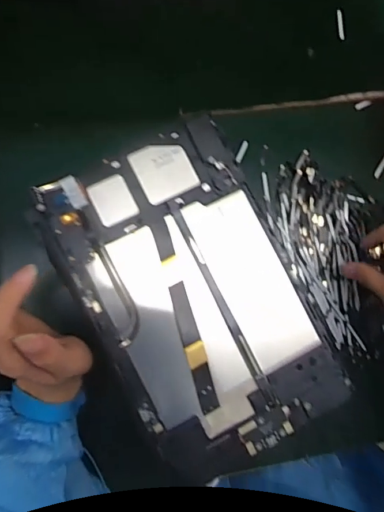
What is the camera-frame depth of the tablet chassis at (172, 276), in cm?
31.6
